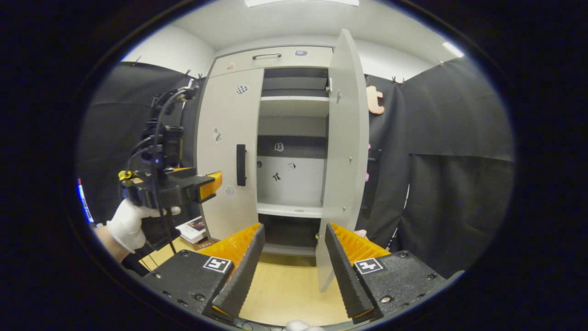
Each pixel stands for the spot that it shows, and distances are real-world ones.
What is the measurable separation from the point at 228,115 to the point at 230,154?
0.159 m

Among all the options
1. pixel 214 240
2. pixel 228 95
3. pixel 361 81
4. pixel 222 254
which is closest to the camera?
pixel 222 254

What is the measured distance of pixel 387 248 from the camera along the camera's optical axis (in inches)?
40.77

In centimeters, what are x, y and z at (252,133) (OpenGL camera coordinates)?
(-14.1, 13.5, -46.1)

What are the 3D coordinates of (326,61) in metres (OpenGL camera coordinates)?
(0.121, 0.460, -0.405)

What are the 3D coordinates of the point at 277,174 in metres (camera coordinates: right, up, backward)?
(-0.100, -0.038, -0.831)

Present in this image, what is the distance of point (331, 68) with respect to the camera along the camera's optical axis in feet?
1.169

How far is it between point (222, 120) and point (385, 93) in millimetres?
1250

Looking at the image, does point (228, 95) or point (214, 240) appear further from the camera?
point (214, 240)

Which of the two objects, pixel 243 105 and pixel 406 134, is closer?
pixel 243 105

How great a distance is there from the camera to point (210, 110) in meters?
0.452

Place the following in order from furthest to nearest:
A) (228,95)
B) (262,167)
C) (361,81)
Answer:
(262,167), (228,95), (361,81)

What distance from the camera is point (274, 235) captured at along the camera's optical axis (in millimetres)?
716

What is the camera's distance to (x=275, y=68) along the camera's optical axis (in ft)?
1.445

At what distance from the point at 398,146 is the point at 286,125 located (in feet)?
2.906

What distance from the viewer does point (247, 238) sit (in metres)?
0.113

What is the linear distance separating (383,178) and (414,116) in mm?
650

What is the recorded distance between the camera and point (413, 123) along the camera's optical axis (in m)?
0.843

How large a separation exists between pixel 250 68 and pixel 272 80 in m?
0.160

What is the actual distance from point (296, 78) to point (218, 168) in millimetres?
538

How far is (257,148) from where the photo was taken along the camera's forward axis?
81.1cm

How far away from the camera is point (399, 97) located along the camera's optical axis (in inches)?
35.33

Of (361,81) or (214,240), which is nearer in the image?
(361,81)
